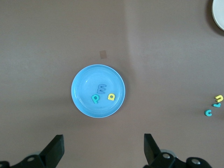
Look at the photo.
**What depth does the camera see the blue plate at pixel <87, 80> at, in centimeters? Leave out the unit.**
51.3

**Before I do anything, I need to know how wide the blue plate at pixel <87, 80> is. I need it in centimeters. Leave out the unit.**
20.0

